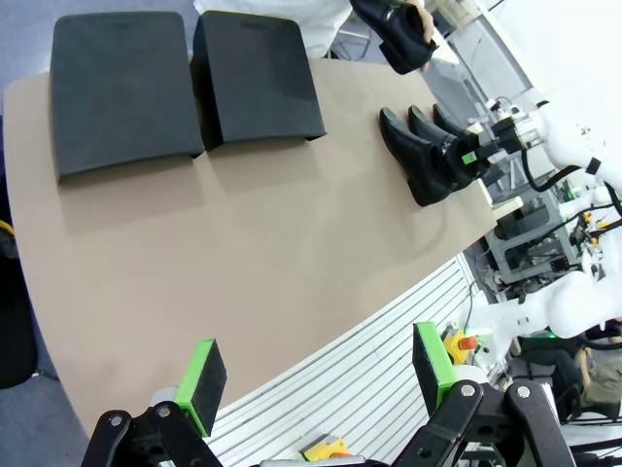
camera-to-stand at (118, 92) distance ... 40.5 cm.
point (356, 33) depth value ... 227.9 cm.
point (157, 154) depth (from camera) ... 44.1 cm.
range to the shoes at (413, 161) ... 78.9 cm.
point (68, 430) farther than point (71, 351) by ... 53.5 cm.
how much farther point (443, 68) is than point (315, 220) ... 260.0 cm.
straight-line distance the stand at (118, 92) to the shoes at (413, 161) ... 63.3 cm.
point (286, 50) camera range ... 59.4 cm.
